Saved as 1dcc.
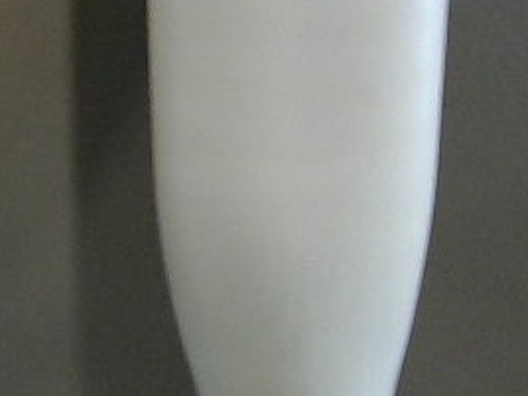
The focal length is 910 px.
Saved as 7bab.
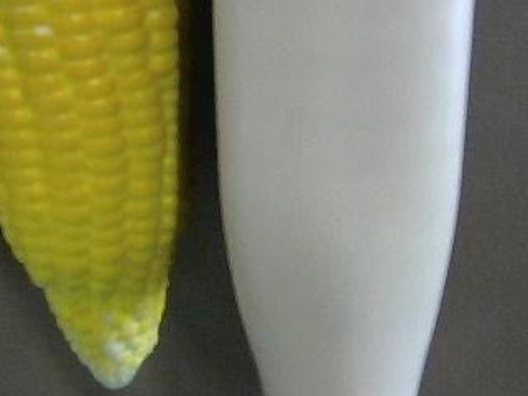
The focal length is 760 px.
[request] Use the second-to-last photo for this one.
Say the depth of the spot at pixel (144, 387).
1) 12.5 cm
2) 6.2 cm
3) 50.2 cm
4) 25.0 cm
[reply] 4
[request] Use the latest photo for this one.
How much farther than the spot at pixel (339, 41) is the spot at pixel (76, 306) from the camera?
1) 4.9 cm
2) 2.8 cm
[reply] 1
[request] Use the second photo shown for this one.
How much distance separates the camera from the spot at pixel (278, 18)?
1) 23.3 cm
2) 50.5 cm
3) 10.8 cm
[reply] 3
